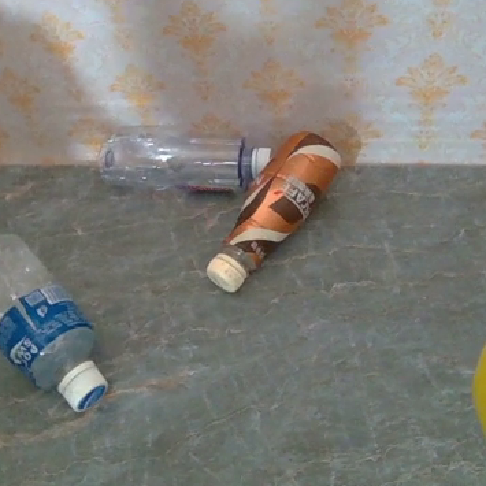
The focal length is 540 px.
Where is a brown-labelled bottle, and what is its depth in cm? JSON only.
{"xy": [277, 201], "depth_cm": 46.8}
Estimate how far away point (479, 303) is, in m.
0.42
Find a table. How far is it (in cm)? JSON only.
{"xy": [407, 307], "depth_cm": 42.7}
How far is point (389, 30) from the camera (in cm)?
46.1
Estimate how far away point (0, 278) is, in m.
0.44
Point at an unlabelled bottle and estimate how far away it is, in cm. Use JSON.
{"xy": [167, 162], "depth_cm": 55.5}
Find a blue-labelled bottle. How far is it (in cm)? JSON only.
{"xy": [37, 318], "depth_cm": 40.4}
